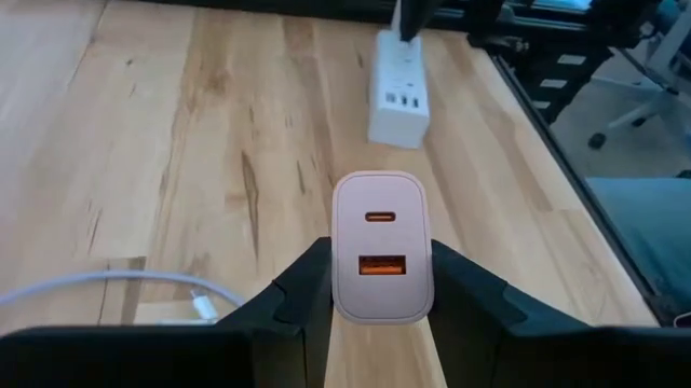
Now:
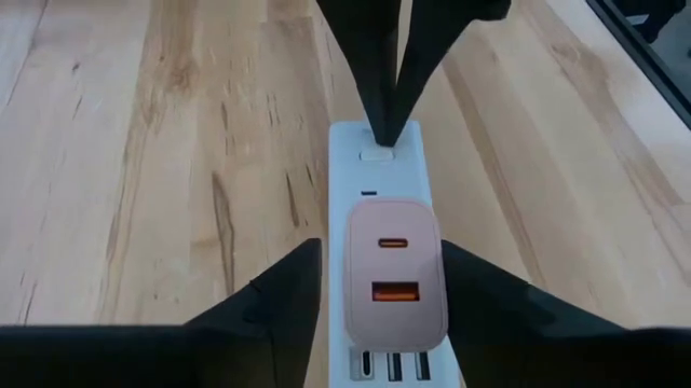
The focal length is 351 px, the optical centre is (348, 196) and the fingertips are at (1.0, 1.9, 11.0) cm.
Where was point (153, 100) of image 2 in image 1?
[195, 96]
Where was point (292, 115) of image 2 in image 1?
[301, 123]
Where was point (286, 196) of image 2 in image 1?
[297, 174]
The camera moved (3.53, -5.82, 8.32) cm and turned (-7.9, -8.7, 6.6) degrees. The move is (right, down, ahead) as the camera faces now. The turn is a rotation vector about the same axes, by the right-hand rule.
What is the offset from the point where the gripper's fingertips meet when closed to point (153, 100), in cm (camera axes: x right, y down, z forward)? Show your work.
In image 1: (195, 96)
Lens distortion: small
With the camera's turn undone = (195, 96) rotated by (7.9, 8.7, -6.6) degrees = (237, 64)
Disparity in x = 237 - 153 = 84 px
Pixels from centre = 237 - 348 = -111 px
Depth = (focal length * move right - pixels from centre * move ahead) / disparity = (351 * 3.53 - (-111) * 8.32) / 84 = (1239.03 - (-923.52)) / 84 = 2162.55 / 84 = 25.7 cm
Right of the camera = (x - centre x) * depth / focal length = (153 - 348) * 25.7 / 351 = -14.3 cm
Down from the camera = (y - centre y) * depth / focal length = (100 - 196) * 25.7 / 351 = -7.0 cm
Offset = (right, down, depth) - fingertips = (-14.3, -7.0, 25.7) - (1.0, 1.9, 11.0) = (-15.3, -8.9, 14.7) cm
Between the fingers? no
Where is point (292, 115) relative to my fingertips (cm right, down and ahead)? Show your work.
In image 1: (301, 123)
Lens distortion: small
With the camera's turn undone = (301, 123) rotated by (7.9, 8.7, -6.6) degrees = (343, 75)
Disparity in x = 343 - 292 = 51 px
Pixels from centre = 343 - 348 = -5 px
Depth = (focal length * move right - pixels from centre * move ahead) / disparity = (351 * 3.53 - (-5) * 8.32) / 51 = (1239.03 - (-41.6)) / 51 = 1280.63 / 51 = 25.1 cm
Right of the camera = (x - centre x) * depth / focal length = (292 - 348) * 25.1 / 351 = -4.0 cm
Down from the camera = (y - centre y) * depth / focal length = (115 - 196) * 25.1 / 351 = -5.8 cm
Offset = (right, down, depth) - fingertips = (-4.0, -5.8, 25.1) - (1.0, 1.9, 11.0) = (-5.0, -7.7, 14.1) cm
Between the fingers? no
